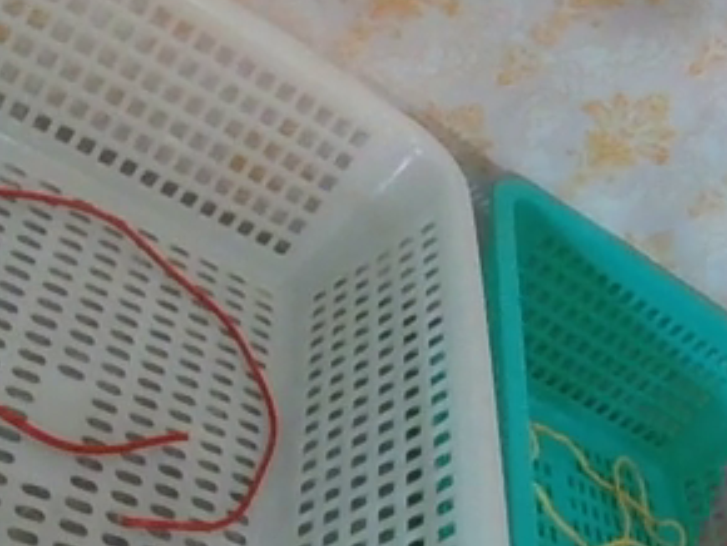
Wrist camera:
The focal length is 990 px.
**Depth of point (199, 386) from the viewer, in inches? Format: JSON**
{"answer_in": 17.2}

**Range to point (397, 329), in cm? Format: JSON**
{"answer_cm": 43.3}

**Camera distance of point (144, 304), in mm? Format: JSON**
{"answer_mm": 450}

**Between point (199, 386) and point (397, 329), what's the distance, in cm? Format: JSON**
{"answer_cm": 8.9}

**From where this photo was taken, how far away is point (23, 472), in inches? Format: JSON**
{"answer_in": 14.3}

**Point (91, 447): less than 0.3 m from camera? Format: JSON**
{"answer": false}

